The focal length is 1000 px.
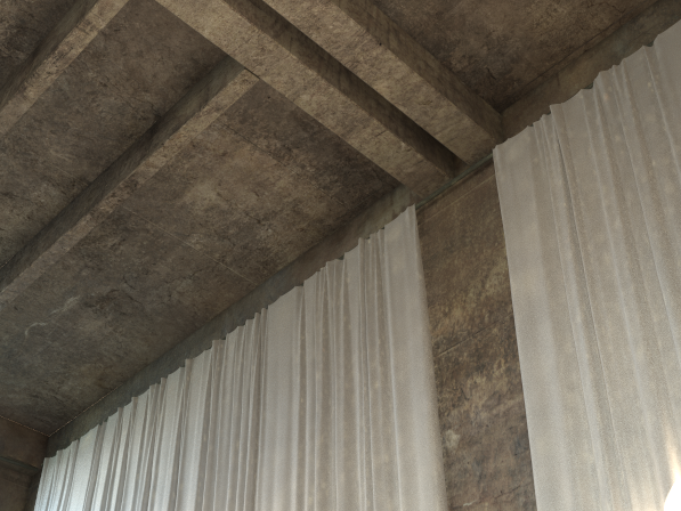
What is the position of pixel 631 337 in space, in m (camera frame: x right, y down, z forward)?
(2.29, 0.64, 7.81)

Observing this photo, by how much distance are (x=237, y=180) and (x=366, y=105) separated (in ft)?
6.92

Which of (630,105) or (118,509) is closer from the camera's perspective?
(630,105)

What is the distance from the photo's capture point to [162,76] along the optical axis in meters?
10.6

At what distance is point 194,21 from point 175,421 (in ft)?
17.6

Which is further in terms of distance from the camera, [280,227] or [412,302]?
[280,227]

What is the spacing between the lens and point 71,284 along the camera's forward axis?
515 inches

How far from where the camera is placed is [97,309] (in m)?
13.5

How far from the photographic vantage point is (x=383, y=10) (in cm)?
1000

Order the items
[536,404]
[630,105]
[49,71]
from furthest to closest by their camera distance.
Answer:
[49,71] → [630,105] → [536,404]

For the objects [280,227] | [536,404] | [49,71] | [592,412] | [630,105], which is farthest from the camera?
[280,227]

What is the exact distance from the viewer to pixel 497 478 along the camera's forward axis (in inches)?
330

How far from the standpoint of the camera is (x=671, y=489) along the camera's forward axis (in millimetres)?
6848

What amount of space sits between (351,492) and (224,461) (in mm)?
2404

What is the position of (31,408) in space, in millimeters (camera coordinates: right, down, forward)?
(-4718, 2345, 15257)

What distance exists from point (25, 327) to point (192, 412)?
9.61 feet

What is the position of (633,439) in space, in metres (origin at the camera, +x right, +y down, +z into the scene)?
(2.19, 1.37, 7.36)

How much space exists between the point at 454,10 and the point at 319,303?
3529 mm

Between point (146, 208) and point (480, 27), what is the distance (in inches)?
177

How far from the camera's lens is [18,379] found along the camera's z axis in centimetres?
1467

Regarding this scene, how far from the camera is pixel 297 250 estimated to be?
41.3 ft

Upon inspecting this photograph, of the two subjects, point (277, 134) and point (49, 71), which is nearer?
point (49, 71)

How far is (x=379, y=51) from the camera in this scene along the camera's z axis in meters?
9.69
